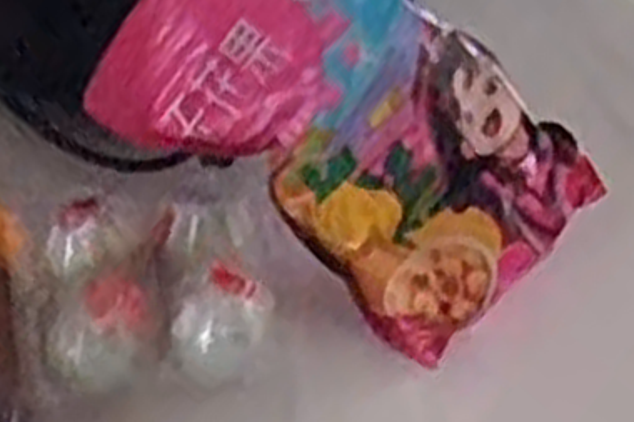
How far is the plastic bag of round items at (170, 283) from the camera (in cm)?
60.6
